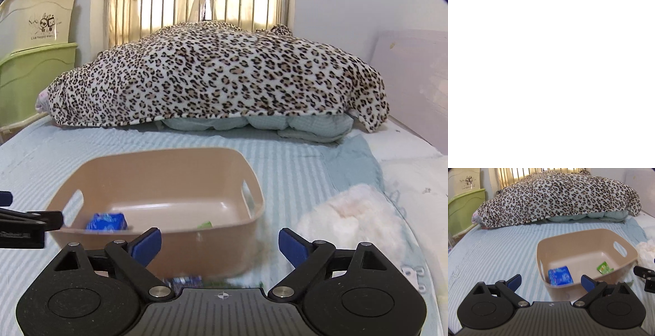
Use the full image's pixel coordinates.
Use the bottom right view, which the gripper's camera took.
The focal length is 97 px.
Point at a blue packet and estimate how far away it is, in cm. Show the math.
Position in the image: (560, 277)
Edge pixels: (548, 279), (570, 274)
Size in the image = sqrt((570 - 548)^2 + (279 - 274)^2) = 23 px
Physical size: about 7.0 cm
Depth = focal length * physical size / size in the image = 97 * 7.0 / 23 = 29.5 cm
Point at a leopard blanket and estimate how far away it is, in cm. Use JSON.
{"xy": [558, 200], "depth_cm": 57.1}
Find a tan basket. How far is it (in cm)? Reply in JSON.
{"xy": [585, 235], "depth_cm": 35.5}
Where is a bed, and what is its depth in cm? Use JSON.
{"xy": [493, 252], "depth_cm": 46.8}
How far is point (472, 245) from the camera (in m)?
0.559
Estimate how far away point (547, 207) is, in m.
0.610
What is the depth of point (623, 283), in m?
0.077
